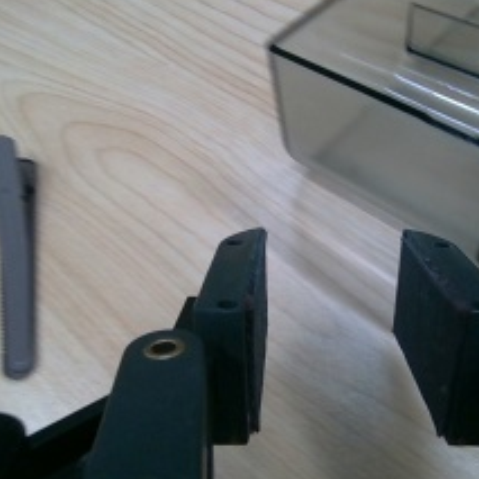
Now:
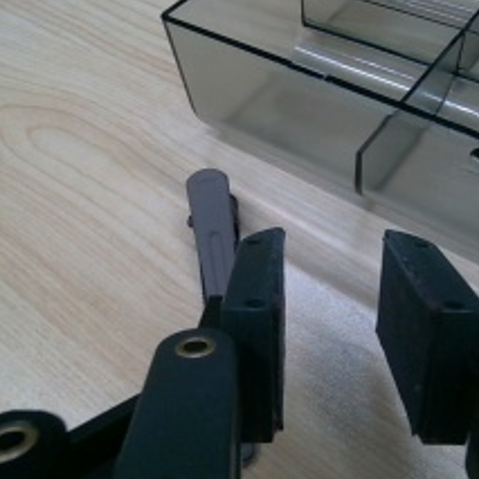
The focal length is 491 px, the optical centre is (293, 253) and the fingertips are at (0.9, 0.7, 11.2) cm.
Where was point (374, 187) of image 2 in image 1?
out of view
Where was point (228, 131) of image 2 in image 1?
[319, 170]
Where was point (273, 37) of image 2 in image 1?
[374, 62]
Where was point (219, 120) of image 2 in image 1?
[309, 156]
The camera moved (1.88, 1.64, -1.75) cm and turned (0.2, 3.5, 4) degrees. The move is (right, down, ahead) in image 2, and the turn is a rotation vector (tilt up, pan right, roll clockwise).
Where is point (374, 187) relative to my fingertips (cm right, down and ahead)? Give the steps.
In image 1: out of view, so can't triangulate
Estimated depth ~ 13.1 cm
Right of the camera = (x - centre x) * depth / focal length = (374 - 293) * 13.1 / 491 = 2.2 cm
Down from the camera = (y - centre y) * depth / focal length = (187 - 253) * 13.1 / 491 = -1.8 cm
From the fingertips = (right, down, depth) - fingertips = (2.2, -1.8, 13.1) - (0.9, 0.7, 11.2) = (1.3, -2.5, 1.9) cm
Would closing now pinch that exact spot? no
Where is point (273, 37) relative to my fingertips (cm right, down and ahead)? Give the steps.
In image 1: (374, 62)
Lens distortion: small
Corrected for the turn = (374, 62) rotated by (-0.2, -3.5, -4) degrees = (330, 61)
Parallax in x = 330 - 273 = 57 px
Pixels from centre = 330 - 293 = 37 px
Depth = (focal length * move right - pixels from centre * move ahead) / parallax = (491 * 1.88 - 37 * (-1.75)) / 57 = (923.08 - (-64.75)) / 57 = 987.83 / 57 = 17.3 cm
Right of the camera = (x - centre x) * depth / focal length = (273 - 293) * 17.3 / 491 = -0.7 cm
Down from the camera = (y - centre y) * depth / focal length = (37 - 253) * 17.3 / 491 = -7.6 cm
From the fingertips = (right, down, depth) - fingertips = (-0.7, -7.6, 17.3) - (0.9, 0.7, 11.2) = (-1.6, -8.3, 6.1) cm
Would closing now pinch that exact spot? no
